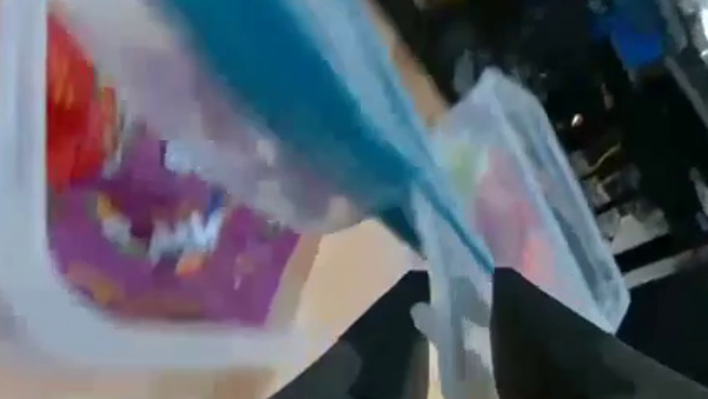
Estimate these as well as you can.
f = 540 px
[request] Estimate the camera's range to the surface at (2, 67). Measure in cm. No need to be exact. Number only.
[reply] 19
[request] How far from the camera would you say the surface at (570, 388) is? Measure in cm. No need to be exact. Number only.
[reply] 6
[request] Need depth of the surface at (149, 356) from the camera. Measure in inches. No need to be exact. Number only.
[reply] 7
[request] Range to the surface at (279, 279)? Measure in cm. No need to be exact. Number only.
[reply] 25
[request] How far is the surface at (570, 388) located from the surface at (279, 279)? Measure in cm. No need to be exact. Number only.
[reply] 20
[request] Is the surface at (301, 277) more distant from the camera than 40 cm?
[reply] No
